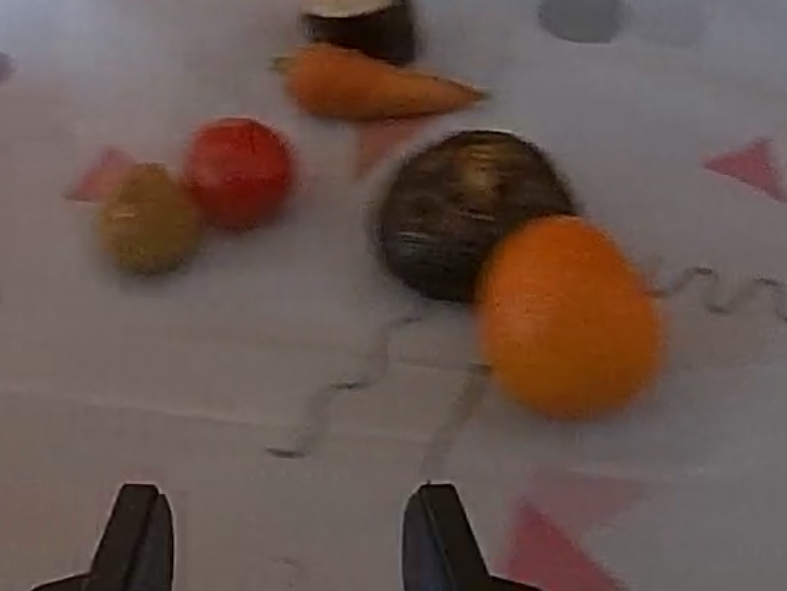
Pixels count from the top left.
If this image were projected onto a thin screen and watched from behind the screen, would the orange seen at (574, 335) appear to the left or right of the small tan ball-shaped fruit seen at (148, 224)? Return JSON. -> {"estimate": "left"}
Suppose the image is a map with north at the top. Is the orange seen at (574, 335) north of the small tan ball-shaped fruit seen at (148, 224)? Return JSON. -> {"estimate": "no"}
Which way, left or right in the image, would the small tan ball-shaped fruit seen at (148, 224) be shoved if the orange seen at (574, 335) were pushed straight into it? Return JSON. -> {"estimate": "left"}
